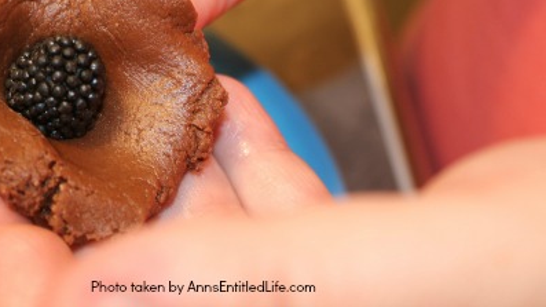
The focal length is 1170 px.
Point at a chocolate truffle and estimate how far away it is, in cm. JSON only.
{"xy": [132, 87], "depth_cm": 21.4}
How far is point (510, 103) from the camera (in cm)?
28.8
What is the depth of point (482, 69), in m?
0.300
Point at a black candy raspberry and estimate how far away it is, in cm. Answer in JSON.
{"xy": [58, 86], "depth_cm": 20.0}
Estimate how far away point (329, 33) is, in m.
0.342
